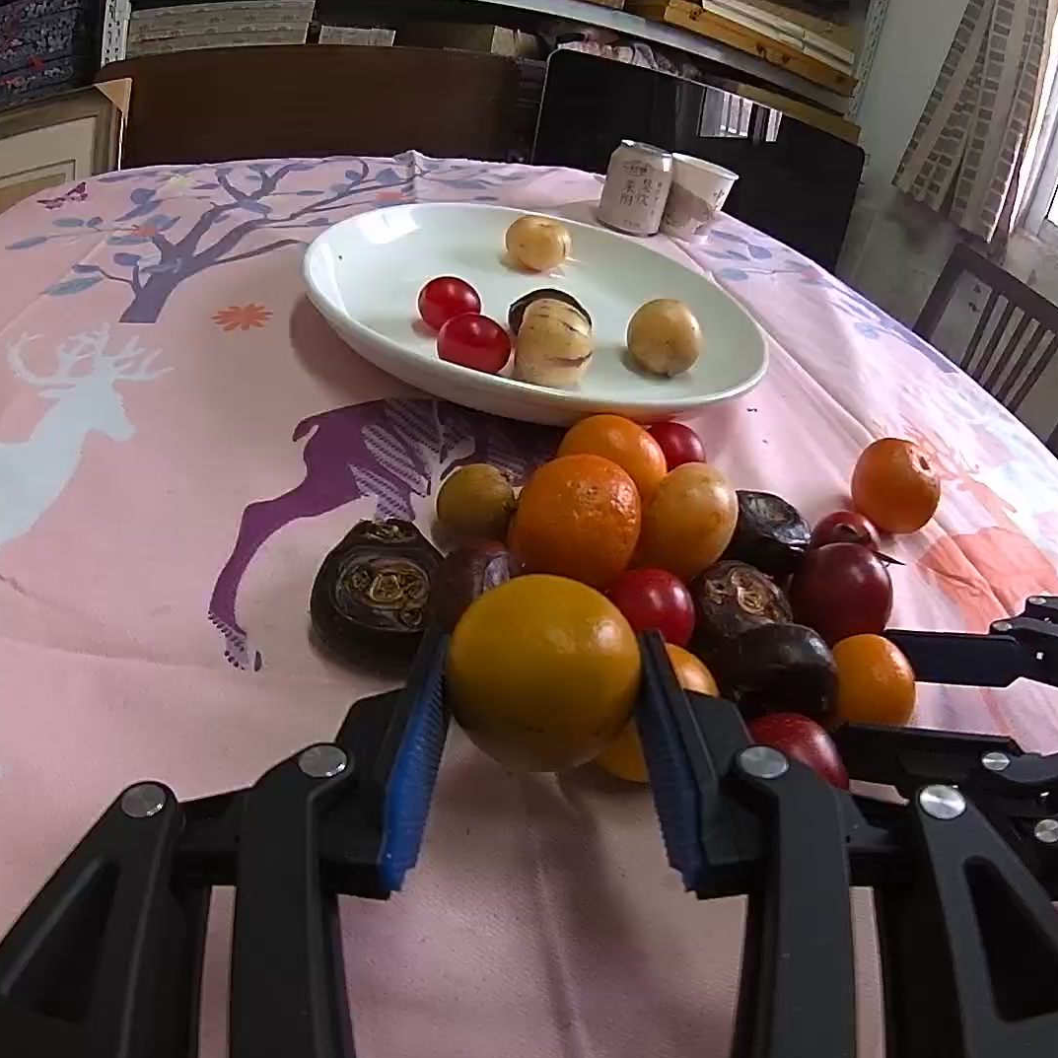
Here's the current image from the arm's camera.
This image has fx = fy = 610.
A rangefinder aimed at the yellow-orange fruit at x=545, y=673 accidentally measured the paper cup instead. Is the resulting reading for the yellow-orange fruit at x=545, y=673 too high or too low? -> too high
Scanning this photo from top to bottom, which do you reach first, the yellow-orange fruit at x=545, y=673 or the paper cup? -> the paper cup
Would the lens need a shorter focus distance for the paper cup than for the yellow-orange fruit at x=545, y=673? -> no
